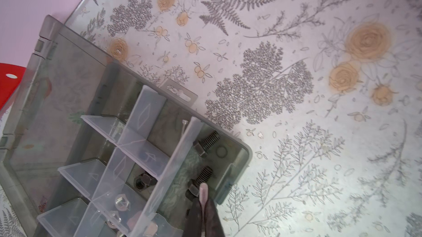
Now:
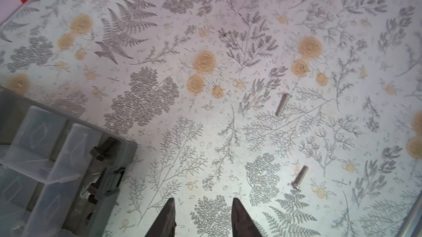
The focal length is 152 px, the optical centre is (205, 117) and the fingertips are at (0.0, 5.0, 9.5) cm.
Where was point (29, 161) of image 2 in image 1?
[133, 142]
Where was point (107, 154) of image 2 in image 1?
[209, 150]
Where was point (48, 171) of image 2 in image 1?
[151, 158]
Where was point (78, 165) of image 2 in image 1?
[180, 157]
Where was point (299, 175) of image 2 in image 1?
out of view
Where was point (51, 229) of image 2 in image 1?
[151, 213]
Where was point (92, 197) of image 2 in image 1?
[188, 193]
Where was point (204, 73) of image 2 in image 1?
[363, 61]
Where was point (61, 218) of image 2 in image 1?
[158, 204]
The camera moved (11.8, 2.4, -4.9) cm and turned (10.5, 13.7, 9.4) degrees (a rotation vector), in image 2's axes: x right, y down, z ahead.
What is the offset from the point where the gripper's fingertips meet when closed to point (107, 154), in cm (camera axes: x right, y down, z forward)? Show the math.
In image 1: (209, 150)
Lens distortion: small
Corrected for the turn = (209, 150) rotated by (-10.5, -13.7, -9.4) degrees = (180, 184)
Shift in x = 180 - 107 = 73 px
Pixels from centre = 180 - 205 = -25 px
Depth = (focal length * move right - pixels from centre * move ahead) / shift = (152 * 11.8 - (-25) * (-4.9)) / 73 = (1793.6 - 122.5) / 73 = 1671.1 / 73 = 22.9 cm
Right of the camera ≈ -14.7 cm
Down from the camera ≈ 5.2 cm
Offset = (right, down, depth) - fingertips = (-14.7, 5.2, 22.9) - (0.0, 5.0, 9.5) = (-14.7, 0.2, 13.4) cm
Between the fingers? no
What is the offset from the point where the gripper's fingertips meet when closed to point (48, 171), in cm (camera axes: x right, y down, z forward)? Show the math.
In image 1: (151, 158)
Lens distortion: small
Corrected for the turn = (151, 158) rotated by (-10.5, -13.7, -9.4) degrees = (111, 211)
Shift in x = 111 - 48 = 63 px
Pixels from centre = 111 - 205 = -94 px
Depth = (focal length * move right - pixels from centre * move ahead) / shift = (152 * 11.8 - (-94) * (-4.9)) / 63 = (1793.6 - 460.6) / 63 = 1333 / 63 = 21.2 cm
Right of the camera ≈ -22.0 cm
Down from the camera ≈ 7.0 cm
Offset = (right, down, depth) - fingertips = (-22.0, 7.0, 21.2) - (0.0, 5.0, 9.5) = (-22.0, 2.0, 11.7) cm
Between the fingers? no
